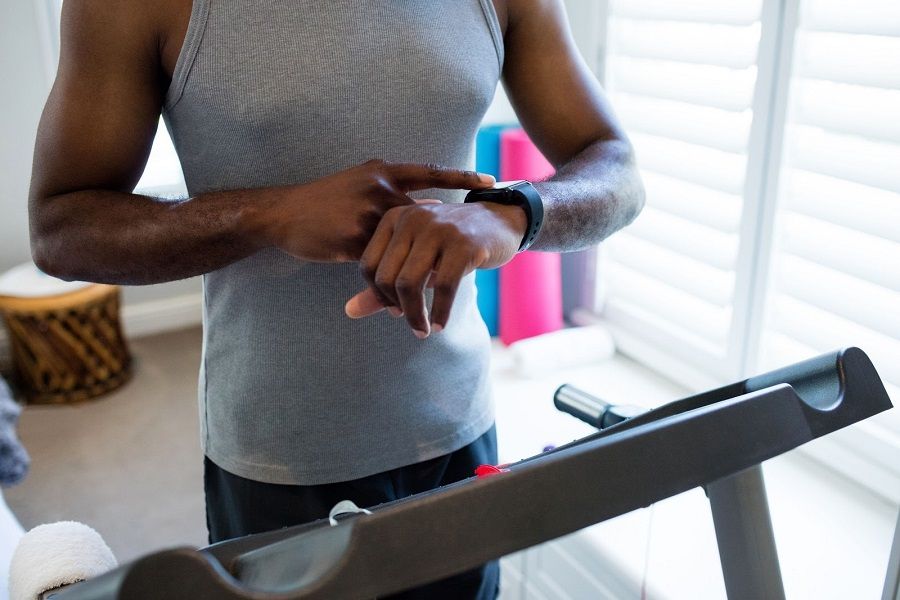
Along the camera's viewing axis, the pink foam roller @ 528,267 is 3.70 m out.
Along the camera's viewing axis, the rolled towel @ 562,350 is 3.60 m out.
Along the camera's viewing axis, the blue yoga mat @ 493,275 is 3.82 m out.
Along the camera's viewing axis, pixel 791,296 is 3.06 m out.
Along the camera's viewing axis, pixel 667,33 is 3.34 m out.
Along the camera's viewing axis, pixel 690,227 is 3.34 m out.
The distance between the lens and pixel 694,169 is 3.27 m.
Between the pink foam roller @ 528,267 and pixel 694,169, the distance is 0.63 m.
